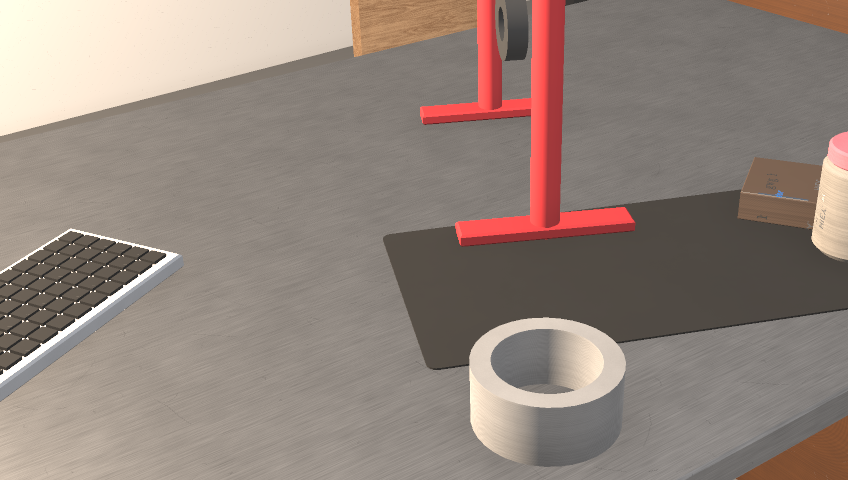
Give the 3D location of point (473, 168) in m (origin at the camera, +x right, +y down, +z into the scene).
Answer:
(0.051, -0.074, 1.106)

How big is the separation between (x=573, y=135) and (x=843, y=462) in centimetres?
84.5

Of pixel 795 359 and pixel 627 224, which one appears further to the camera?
pixel 627 224

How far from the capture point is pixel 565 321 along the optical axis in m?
0.758

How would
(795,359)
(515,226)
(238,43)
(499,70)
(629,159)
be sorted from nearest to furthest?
1. (795,359)
2. (515,226)
3. (629,159)
4. (499,70)
5. (238,43)

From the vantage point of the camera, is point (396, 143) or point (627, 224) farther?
point (396, 143)

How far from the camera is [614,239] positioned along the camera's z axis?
3.139 ft

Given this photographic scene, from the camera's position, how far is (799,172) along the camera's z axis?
39.39 inches

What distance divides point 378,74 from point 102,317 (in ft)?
2.011

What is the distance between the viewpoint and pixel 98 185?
110.5cm

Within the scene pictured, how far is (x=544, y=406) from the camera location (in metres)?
0.673

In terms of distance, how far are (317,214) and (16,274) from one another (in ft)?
0.910

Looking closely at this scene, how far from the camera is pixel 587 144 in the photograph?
3.768 feet

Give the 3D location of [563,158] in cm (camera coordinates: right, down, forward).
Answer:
(14.7, -8.6, 111.9)

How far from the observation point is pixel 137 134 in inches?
48.15

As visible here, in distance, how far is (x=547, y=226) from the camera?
0.956 m

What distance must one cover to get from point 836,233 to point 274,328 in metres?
0.474

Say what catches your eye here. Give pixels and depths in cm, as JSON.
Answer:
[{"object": "box", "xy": [780, 193], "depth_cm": 96.4}]
